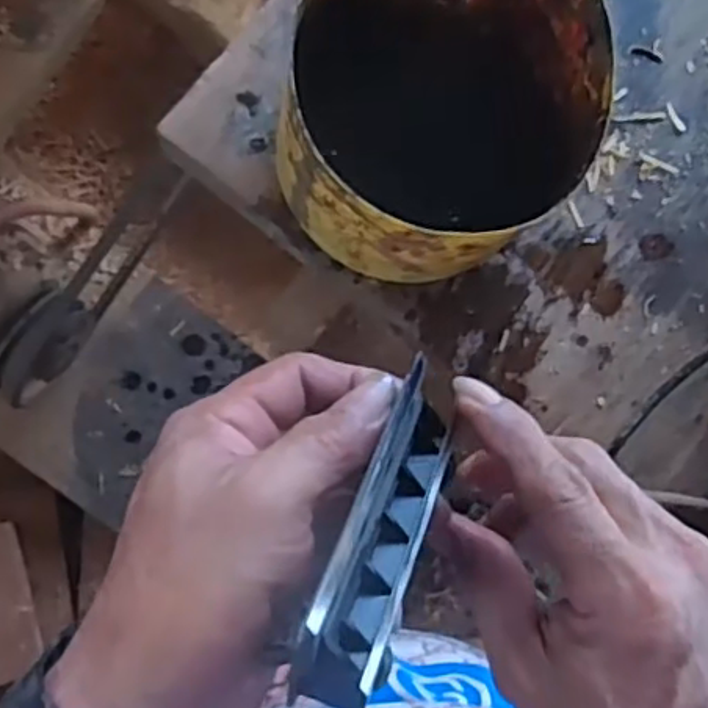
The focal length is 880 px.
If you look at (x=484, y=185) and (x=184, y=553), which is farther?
(x=484, y=185)

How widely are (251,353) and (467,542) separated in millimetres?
950

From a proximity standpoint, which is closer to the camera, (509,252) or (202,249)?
(509,252)

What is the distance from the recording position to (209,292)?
135.1 cm

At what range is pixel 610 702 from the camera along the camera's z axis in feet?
0.902

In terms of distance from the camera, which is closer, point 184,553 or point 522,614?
point 184,553

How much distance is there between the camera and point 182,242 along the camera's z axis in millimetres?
1335

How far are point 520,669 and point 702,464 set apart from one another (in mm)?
316

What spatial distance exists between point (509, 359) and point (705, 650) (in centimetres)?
29.4

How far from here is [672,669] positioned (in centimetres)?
27.3

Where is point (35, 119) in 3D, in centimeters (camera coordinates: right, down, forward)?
(-45.3, -33.3, 127.1)

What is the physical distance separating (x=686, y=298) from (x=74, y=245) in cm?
89.6

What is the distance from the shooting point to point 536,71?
1.734 feet

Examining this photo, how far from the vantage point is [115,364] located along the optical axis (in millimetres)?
1223

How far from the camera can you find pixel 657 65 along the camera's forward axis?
0.590m

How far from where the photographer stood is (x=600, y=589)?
27.5 centimetres

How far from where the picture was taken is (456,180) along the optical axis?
57.2 centimetres

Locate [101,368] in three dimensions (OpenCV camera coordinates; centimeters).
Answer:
(-34.7, 2.1, 121.8)

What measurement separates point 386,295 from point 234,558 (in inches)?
12.82

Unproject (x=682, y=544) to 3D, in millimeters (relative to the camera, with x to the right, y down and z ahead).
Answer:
(108, 63, 289)

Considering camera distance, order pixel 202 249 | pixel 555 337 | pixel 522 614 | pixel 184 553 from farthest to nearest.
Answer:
pixel 202 249
pixel 555 337
pixel 522 614
pixel 184 553

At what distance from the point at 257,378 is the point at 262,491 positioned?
0.191ft

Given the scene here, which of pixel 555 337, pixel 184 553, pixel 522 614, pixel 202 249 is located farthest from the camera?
pixel 202 249
